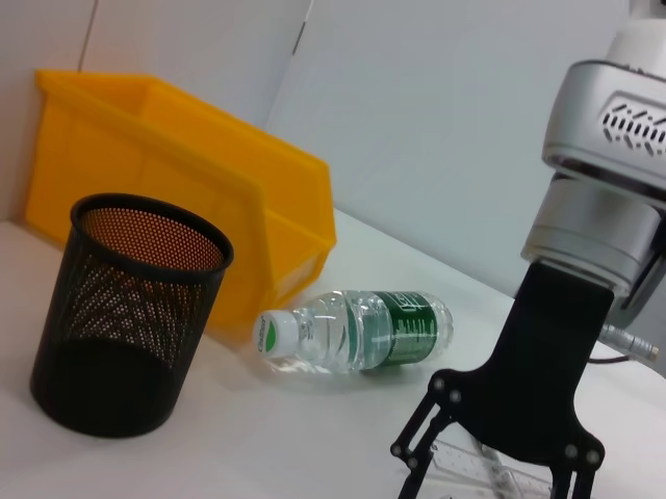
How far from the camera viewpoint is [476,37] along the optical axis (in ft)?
2.504

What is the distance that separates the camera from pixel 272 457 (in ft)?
1.191

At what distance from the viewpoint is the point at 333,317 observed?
0.445 m

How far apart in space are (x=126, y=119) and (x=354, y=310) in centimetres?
20.5

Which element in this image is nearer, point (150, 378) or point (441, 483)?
point (150, 378)

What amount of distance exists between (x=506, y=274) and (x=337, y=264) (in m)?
0.262

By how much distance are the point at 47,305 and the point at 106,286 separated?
0.136 m

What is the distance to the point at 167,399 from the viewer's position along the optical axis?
34.6cm

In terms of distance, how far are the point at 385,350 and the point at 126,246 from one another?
0.204 meters

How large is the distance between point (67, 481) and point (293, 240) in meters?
0.287

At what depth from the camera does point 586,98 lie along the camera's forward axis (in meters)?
0.282

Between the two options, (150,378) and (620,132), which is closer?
(620,132)

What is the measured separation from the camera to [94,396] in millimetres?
319

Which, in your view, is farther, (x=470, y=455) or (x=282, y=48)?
(x=282, y=48)

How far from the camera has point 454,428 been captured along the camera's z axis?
0.467 m

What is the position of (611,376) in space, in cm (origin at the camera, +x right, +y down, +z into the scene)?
(30.5, 13.4, 68.6)

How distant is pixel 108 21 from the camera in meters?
0.491

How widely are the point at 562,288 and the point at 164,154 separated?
0.876ft

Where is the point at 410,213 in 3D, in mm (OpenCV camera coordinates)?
(112, -51, 838)

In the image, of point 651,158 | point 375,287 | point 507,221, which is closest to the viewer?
point 651,158

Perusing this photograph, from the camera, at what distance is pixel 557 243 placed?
304 millimetres

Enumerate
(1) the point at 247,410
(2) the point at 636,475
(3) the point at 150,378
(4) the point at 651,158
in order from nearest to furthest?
(4) the point at 651,158
(3) the point at 150,378
(1) the point at 247,410
(2) the point at 636,475

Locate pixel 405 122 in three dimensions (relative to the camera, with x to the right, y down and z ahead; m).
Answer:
(0.102, -0.168, 0.815)
